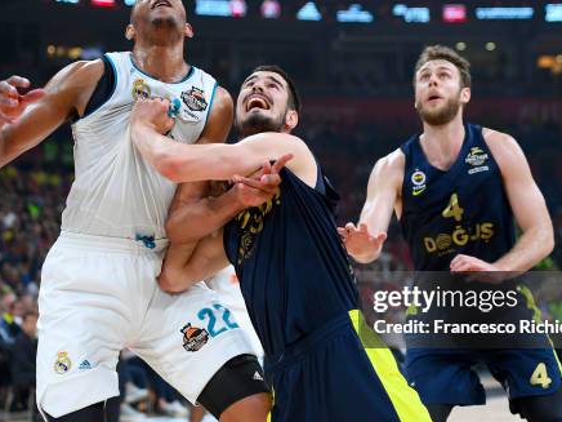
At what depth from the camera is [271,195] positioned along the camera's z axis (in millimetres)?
3741

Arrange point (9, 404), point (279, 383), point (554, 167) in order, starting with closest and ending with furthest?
point (279, 383), point (9, 404), point (554, 167)

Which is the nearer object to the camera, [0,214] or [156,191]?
[156,191]

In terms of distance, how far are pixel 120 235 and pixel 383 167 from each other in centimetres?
139

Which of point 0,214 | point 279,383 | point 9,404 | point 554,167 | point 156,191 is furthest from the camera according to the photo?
point 554,167

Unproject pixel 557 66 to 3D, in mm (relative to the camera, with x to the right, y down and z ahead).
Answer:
(9167, -4786, 33621)

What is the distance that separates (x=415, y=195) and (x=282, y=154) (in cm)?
134

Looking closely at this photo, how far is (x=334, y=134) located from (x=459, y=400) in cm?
2570

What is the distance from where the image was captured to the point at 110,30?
3022 centimetres

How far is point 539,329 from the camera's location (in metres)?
4.80

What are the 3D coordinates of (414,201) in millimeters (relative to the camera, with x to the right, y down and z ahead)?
(649, -44, 4930)

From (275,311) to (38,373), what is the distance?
1.18 metres

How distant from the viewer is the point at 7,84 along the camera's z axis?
4.07m

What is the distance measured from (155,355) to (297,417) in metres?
1.04

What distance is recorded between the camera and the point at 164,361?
14.4ft

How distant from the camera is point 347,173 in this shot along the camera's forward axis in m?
29.5

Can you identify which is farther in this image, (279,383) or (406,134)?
(406,134)

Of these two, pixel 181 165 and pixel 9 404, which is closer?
pixel 181 165

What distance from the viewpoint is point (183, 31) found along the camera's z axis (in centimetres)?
460

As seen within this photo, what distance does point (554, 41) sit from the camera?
33.4 metres

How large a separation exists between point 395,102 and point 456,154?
87.8 feet

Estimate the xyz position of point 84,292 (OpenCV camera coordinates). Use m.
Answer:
(-0.83, 0.34, 4.30)

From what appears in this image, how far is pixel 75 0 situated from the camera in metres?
26.6
